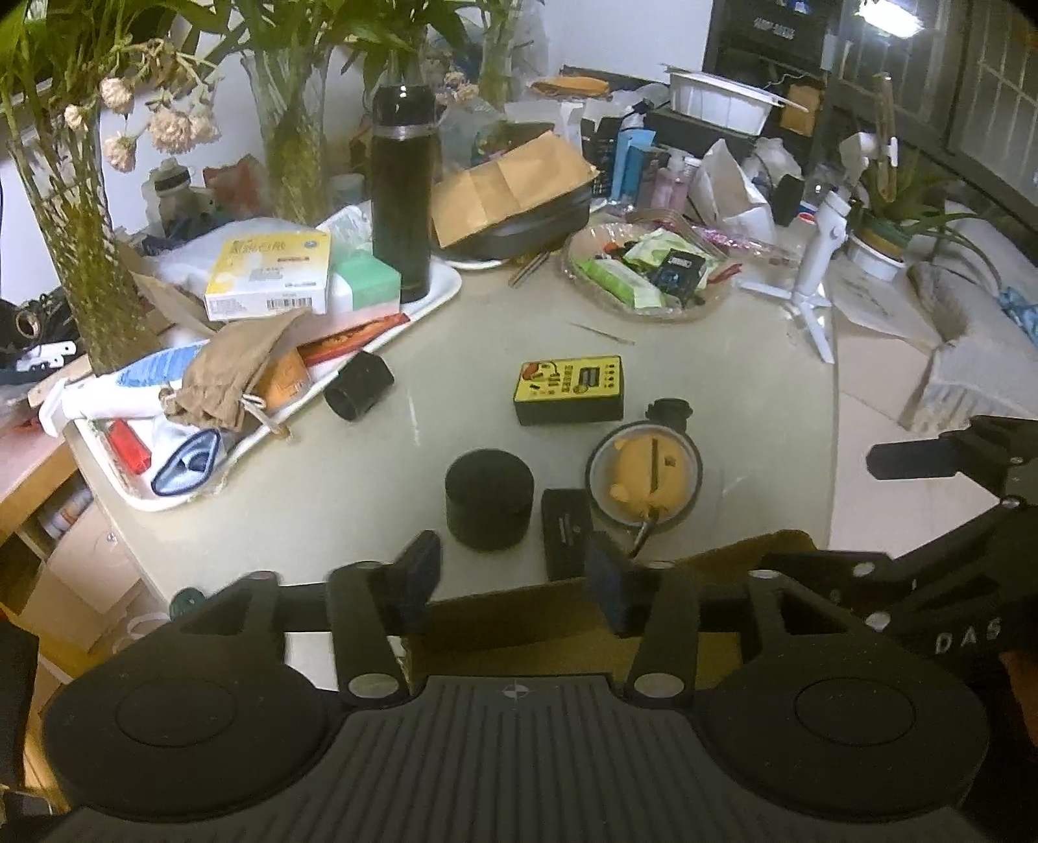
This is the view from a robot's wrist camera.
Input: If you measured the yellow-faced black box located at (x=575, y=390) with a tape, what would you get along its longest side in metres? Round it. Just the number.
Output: 0.09
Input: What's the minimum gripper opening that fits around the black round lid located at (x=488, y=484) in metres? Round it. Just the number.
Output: 0.05
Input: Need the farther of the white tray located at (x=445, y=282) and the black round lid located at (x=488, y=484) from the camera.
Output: white tray
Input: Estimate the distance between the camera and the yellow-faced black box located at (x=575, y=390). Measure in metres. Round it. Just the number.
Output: 0.38
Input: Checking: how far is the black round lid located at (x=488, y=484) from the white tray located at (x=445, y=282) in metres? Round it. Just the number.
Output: 0.32
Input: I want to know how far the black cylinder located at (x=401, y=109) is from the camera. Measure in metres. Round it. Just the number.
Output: 0.37
